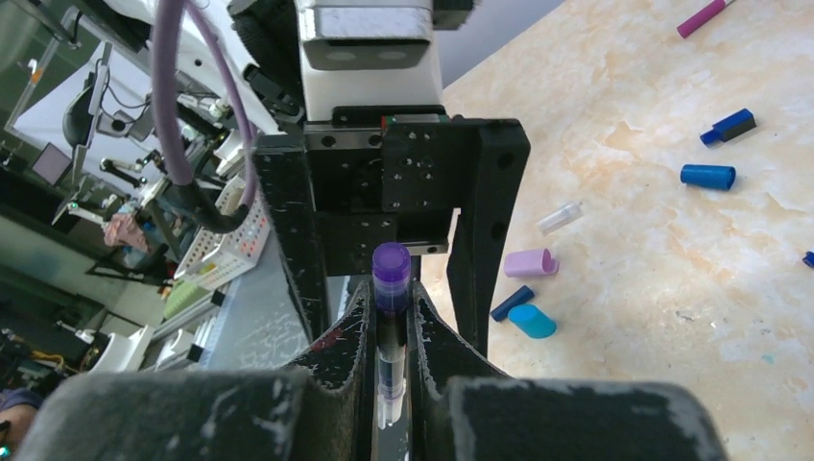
[request] The lilac cap located at x=391, y=254 — how wide is it in reality? No need to be exact. Use a full sentence.
[reply] To fit around the lilac cap located at x=391, y=254, the fingers should spread 1 cm.
[request] Is the blue cap located at x=527, y=317 farther from the camera than the pink highlighter located at x=693, y=24, or is it the other way around? Use a full sentence.
[reply] Of the blue cap located at x=527, y=317 and the pink highlighter located at x=693, y=24, the camera is farther from the pink highlighter.
[request] Work out how far the pink highlighter located at x=693, y=24 is from the blue cap located at x=527, y=317. No need to be exact. Use a full sentence.
[reply] The blue cap located at x=527, y=317 lies at a distance from the pink highlighter located at x=693, y=24 of about 33 cm.
